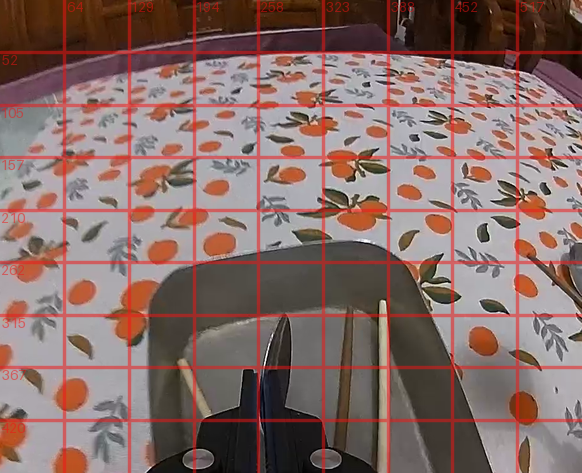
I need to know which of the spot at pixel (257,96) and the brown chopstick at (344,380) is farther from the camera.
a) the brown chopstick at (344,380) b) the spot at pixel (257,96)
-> b
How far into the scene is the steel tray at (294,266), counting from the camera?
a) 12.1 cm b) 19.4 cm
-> b
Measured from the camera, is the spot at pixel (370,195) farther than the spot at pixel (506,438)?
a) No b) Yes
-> b
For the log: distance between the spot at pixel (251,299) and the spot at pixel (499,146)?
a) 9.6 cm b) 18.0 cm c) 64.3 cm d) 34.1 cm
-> d
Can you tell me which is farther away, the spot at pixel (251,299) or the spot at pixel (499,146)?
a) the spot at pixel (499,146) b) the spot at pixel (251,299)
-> a
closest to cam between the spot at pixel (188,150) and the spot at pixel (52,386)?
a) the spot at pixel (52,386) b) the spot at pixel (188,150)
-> a
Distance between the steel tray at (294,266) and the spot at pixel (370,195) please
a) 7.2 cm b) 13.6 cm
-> b
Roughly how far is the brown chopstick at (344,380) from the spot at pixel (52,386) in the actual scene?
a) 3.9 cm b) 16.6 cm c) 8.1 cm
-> b
